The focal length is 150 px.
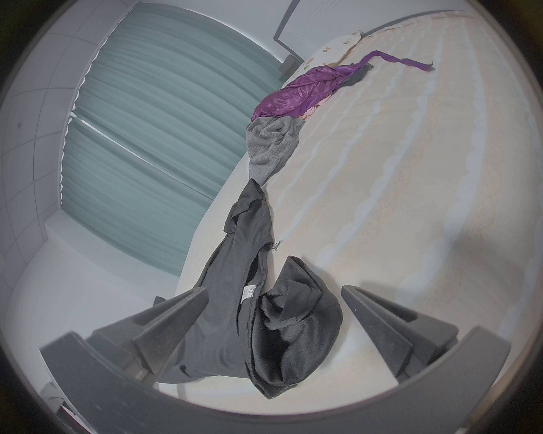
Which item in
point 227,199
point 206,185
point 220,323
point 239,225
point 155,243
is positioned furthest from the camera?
point 155,243

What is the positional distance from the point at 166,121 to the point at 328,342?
1.864 metres

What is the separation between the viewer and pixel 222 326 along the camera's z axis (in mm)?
209

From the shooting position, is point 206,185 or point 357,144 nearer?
point 357,144

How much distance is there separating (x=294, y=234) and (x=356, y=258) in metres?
0.092

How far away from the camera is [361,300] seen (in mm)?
68

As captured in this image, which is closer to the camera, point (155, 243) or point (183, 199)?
point (183, 199)

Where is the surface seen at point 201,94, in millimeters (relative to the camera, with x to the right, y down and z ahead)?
(-682, -1213, 1090)

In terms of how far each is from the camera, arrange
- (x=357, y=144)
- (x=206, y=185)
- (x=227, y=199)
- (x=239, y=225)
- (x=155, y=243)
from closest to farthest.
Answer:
(x=357, y=144) → (x=239, y=225) → (x=227, y=199) → (x=206, y=185) → (x=155, y=243)

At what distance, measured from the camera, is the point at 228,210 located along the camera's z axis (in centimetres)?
58.1

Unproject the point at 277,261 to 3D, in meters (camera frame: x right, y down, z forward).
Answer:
(0.009, 0.060, 0.196)

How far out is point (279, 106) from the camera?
1.255 feet

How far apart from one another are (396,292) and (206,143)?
67.07 inches

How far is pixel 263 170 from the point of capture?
36.2 cm

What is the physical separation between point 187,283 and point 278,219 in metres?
0.618

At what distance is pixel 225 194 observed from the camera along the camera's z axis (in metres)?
0.878

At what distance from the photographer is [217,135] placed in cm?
134.4

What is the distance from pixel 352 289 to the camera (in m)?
0.082

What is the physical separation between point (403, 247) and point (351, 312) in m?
0.065

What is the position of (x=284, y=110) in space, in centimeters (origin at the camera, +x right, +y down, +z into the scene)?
(4.0, -31.8, 37.7)

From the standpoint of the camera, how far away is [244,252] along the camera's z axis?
0.254 m

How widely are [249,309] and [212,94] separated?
5.666 ft

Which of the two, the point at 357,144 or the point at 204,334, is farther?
the point at 204,334
